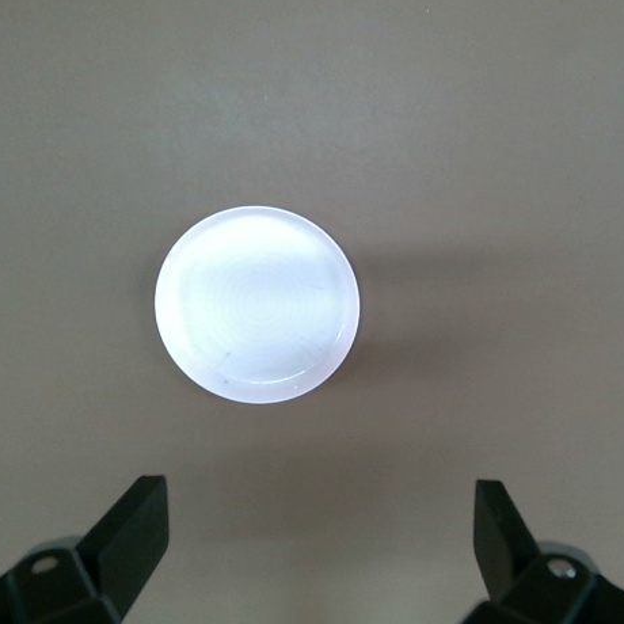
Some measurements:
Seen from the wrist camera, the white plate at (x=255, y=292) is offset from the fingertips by 0.083m left.
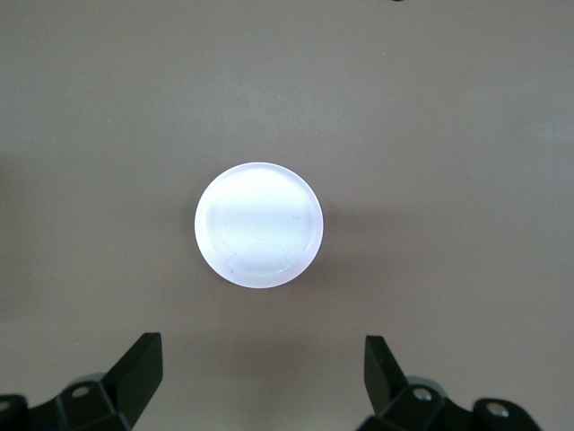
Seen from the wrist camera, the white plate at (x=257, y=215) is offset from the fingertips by 0.032m left.
